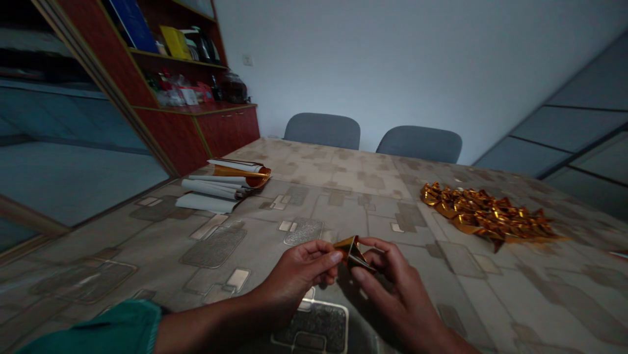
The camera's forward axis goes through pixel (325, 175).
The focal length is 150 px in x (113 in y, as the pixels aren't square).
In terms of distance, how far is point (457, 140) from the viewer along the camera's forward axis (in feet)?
2.566

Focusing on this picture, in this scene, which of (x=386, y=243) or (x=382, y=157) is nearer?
(x=386, y=243)

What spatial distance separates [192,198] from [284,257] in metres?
0.280

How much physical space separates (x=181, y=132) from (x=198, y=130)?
0.145 m

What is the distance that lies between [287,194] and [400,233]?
0.955 ft

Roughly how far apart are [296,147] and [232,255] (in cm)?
57.4

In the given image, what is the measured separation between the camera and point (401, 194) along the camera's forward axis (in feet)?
1.539

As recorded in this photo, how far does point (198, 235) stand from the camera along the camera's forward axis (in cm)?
27.8

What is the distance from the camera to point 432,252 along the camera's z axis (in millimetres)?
304

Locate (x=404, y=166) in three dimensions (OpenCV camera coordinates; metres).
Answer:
(0.341, -0.051, 0.669)

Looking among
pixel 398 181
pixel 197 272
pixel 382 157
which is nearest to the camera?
pixel 197 272

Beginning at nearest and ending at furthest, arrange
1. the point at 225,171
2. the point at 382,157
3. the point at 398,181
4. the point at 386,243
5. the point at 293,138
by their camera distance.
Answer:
the point at 386,243 < the point at 225,171 < the point at 398,181 < the point at 382,157 < the point at 293,138

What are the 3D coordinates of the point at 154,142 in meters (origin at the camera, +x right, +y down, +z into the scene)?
(-1.302, -0.331, 1.173)

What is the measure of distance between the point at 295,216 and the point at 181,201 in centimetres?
24.8

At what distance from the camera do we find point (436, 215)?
399 millimetres

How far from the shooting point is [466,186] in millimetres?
558

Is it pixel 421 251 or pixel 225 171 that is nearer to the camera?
pixel 421 251

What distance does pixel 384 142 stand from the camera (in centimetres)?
79.1

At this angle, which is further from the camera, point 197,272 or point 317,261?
point 197,272

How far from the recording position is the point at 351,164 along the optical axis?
2.016ft

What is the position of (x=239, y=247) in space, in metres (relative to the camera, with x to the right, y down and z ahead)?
(-0.149, 0.168, 0.267)

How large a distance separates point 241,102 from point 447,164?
180.6 centimetres

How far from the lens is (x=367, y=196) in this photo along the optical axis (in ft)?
1.444
